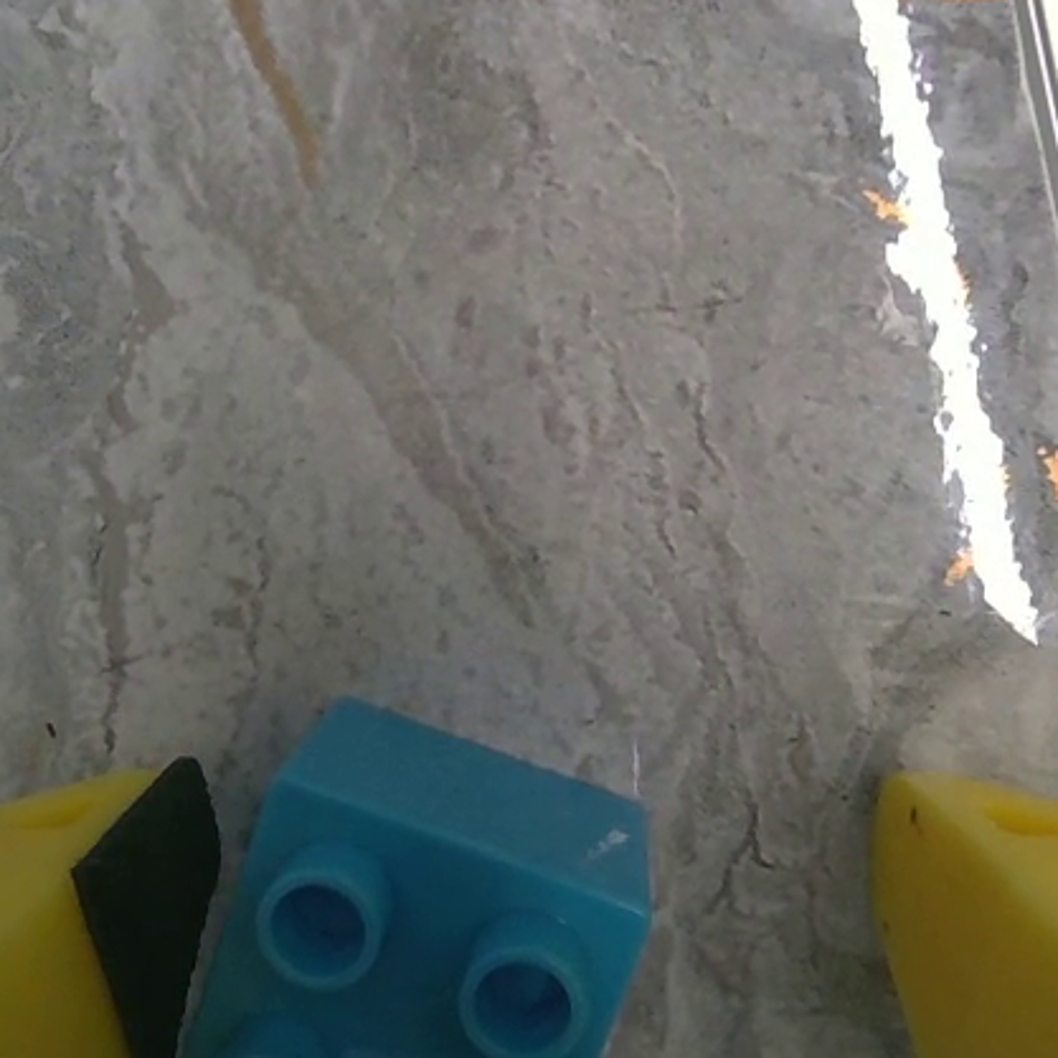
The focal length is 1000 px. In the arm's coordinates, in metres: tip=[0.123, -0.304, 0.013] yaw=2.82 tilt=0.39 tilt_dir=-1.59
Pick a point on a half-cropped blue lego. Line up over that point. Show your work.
Half-cropped blue lego: pixel (419, 914)
Going straight down, the gripper lands at: (533, 830)
Offset right in the picture: about -0.007 m
Offset up in the picture: about 0.001 m
Picture right, in the arm's axes = (cos(yaw), sin(yaw)) = (cos(2.82), sin(2.82)) = (-0.949, 0.316)
Picture up, in the arm's axes = (-sin(yaw), cos(yaw)) = (-0.316, -0.949)
Move = offset right * picture right + offset up * picture up = -0.007 * (-0.949, 0.316) + 0.001 * (-0.316, -0.949) = (0.006, -0.003) m
Target = tip + move = (0.123, -0.304) + (0.006, -0.003) = (0.129, -0.307) m
Distance to move = sqrt(0.006^2 + (-0.003)^2) = 0.007 m
Already lined up (within 0.02 m)? 0.007 < 0.02, so yes
